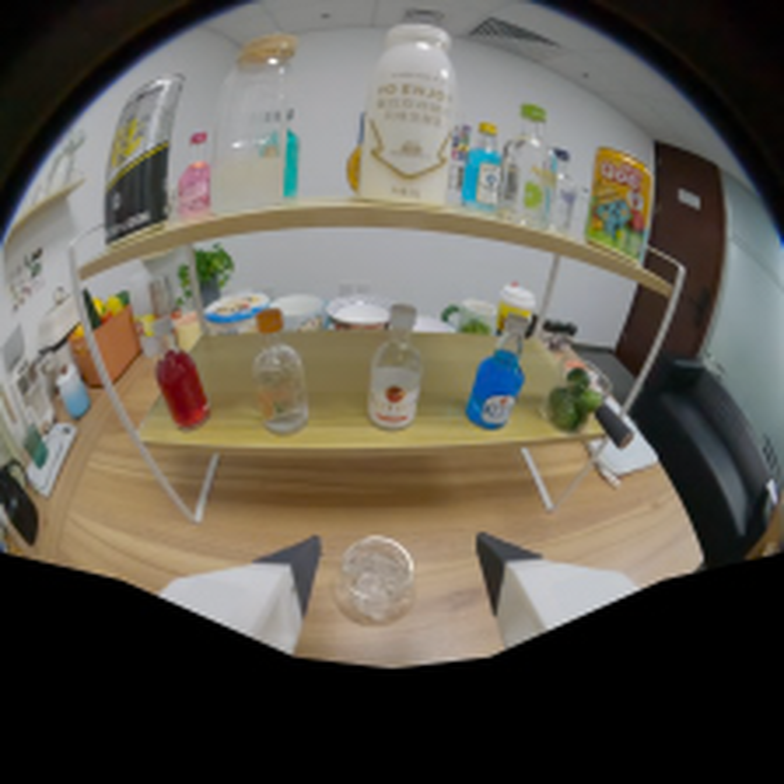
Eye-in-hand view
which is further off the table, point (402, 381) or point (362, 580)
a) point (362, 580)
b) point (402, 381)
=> b) point (402, 381)
